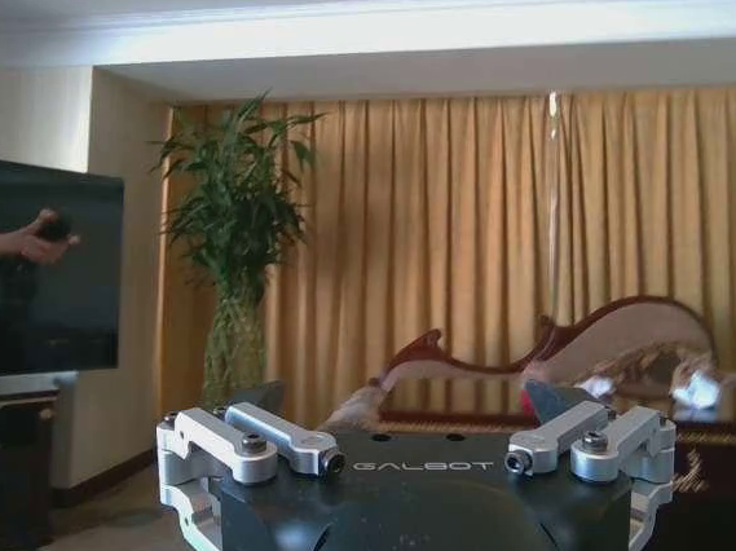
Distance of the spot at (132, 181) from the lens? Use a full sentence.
The range from the camera to the spot at (132, 181) is 308 centimeters.
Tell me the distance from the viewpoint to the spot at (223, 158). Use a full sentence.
Measured from the camera, the spot at (223, 158) is 261 centimeters away.
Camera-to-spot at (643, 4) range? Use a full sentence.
The image puts the spot at (643, 4) at a depth of 230 centimeters.
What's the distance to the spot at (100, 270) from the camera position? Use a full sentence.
As far as I can tell, the spot at (100, 270) is 248 centimeters from the camera.
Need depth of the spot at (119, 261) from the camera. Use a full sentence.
Looking through the camera, the spot at (119, 261) is about 254 centimeters away.
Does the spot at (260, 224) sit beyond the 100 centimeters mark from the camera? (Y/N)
Y.
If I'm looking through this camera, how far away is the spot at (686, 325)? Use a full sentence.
The z-distance from the camera to the spot at (686, 325) is 242 centimeters.
